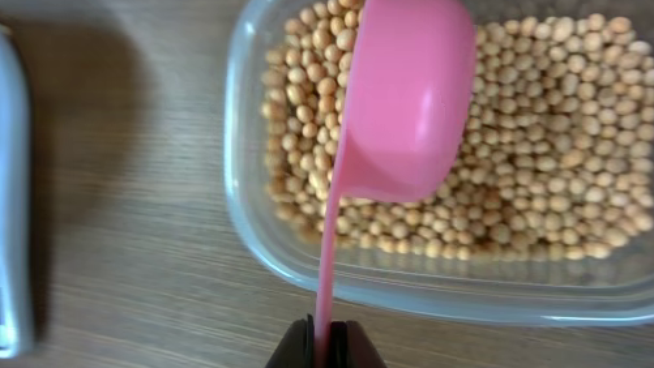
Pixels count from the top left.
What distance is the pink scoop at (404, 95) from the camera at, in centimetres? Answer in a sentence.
The estimated depth of the pink scoop at (404, 95) from the camera is 12.0 cm.
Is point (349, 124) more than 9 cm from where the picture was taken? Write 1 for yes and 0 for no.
1
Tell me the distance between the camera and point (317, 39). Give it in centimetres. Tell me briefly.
Point (317, 39) has a depth from the camera of 15.0 cm.
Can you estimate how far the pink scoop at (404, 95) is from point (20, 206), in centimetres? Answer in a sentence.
From point (20, 206) to the pink scoop at (404, 95) it is 24.0 cm.
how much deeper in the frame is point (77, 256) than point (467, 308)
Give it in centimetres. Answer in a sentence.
The depth offset of point (77, 256) relative to point (467, 308) is 11.8 cm.
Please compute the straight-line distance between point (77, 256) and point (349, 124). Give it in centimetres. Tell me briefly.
The Euclidean distance from point (77, 256) to point (349, 124) measures 21.1 cm.
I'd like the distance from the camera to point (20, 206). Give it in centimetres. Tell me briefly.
Along the camera's viewing axis, point (20, 206) is 24.5 cm out.
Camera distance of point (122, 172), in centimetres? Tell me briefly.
The scene depth at point (122, 172) is 24.3 cm.
